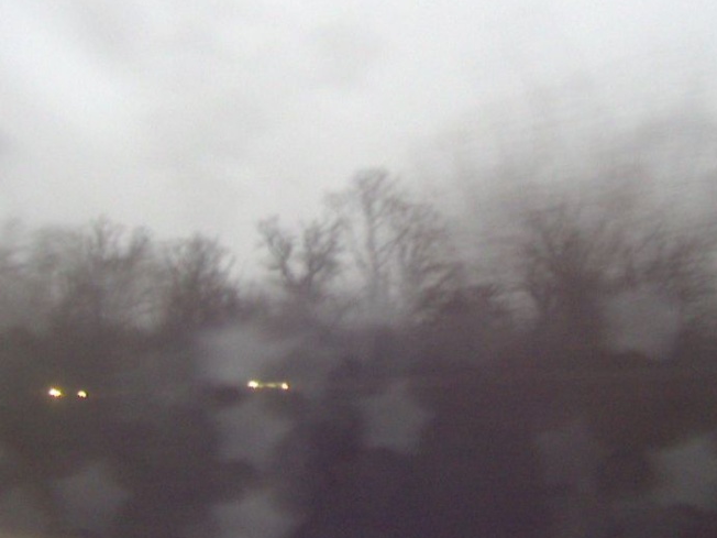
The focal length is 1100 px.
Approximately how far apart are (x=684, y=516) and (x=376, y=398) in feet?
12.8

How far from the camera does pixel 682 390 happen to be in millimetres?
10577

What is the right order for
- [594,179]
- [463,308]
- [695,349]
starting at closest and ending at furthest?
[695,349] → [594,179] → [463,308]

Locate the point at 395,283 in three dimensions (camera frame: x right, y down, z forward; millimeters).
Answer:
(528, 220, 16177)

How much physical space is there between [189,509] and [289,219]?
4774 mm

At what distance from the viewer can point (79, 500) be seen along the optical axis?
15466 mm

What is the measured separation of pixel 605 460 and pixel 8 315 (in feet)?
35.6

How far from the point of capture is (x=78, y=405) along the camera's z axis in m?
15.6

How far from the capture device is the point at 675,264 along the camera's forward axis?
11.9 meters

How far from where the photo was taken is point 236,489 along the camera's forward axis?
13858 millimetres

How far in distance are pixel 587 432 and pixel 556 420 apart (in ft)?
2.13

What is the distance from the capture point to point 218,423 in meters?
15.2

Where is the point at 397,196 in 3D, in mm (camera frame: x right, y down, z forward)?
(511, -919, 14776)

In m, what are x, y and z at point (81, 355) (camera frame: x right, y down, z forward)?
(-4.37, 1.34, 17.11)

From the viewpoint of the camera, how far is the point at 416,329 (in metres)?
15.0

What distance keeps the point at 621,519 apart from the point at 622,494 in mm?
1962

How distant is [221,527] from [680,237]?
6384 mm

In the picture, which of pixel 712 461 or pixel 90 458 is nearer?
pixel 712 461

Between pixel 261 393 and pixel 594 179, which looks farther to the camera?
pixel 261 393

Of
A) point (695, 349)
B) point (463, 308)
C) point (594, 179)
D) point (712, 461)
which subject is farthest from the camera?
point (463, 308)

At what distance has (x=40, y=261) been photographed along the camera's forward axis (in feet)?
72.1

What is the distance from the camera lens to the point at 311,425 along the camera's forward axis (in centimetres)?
1342

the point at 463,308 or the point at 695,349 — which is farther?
the point at 463,308
